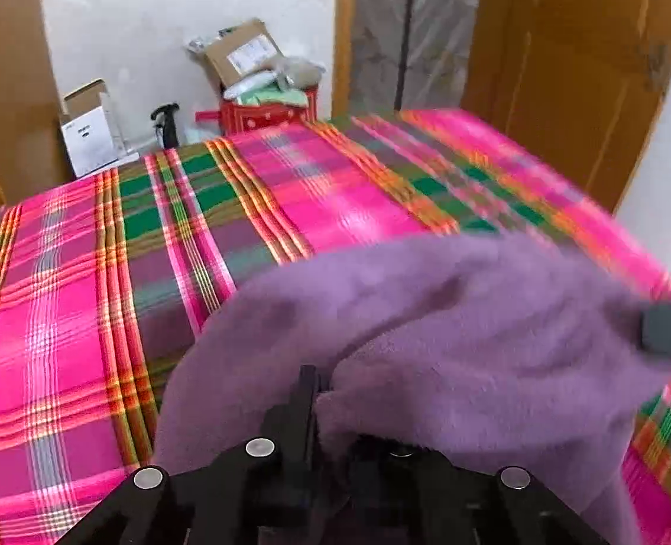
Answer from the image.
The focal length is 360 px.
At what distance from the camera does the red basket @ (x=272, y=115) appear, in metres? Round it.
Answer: The red basket @ (x=272, y=115) sits about 0.94 metres away.
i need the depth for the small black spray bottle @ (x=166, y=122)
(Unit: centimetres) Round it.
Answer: Depth: 104 centimetres.
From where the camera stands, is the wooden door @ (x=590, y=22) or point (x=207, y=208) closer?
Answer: Point (x=207, y=208) is closer.
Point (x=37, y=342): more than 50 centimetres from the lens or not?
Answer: Nope.
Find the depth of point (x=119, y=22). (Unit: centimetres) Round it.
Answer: 78 centimetres.
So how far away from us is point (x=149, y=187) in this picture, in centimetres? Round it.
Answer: Roughly 35 centimetres.
